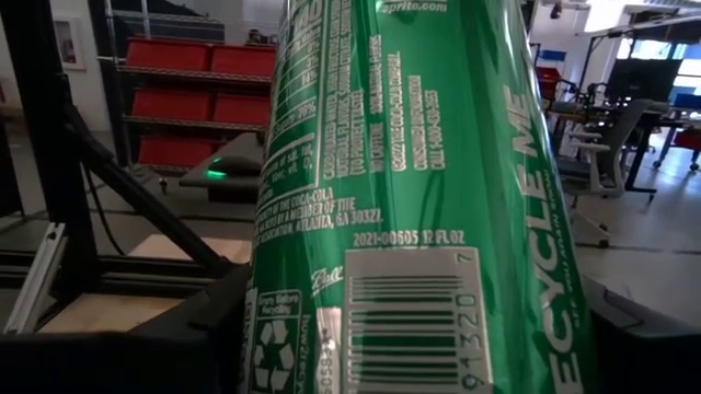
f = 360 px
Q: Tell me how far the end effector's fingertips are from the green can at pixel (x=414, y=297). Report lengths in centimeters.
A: 5.2
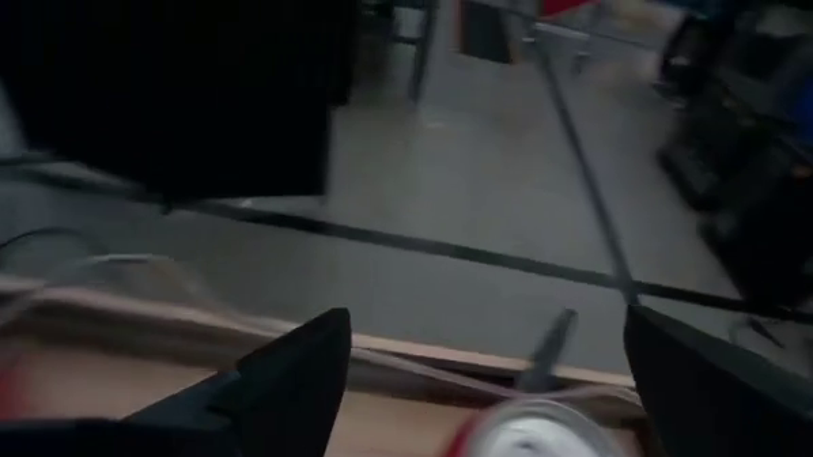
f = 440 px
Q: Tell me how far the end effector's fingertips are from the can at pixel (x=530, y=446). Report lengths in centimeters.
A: 5.5
